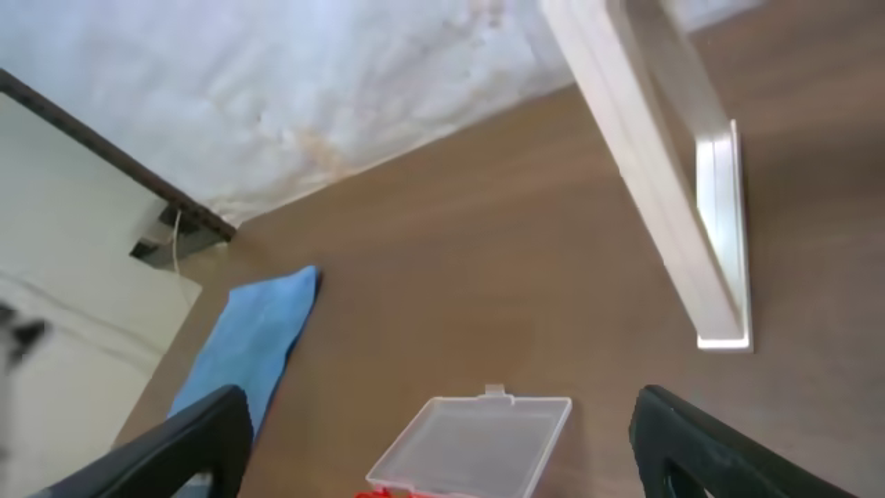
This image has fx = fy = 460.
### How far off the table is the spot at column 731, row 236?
It's 1.6 cm up.

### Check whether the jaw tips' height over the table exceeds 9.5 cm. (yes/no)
Yes.

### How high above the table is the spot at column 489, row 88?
Its height is 3.3 cm.

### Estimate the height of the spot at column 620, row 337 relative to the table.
Its height is 0.0 cm.

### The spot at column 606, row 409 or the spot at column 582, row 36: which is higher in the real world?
It's the spot at column 582, row 36.

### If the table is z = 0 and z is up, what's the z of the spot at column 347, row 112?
Its height is 9.2 cm.

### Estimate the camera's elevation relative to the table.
It's 27.5 cm up.

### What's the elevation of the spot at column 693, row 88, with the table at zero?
It's 7.6 cm up.

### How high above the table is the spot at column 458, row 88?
Its height is 5.0 cm.

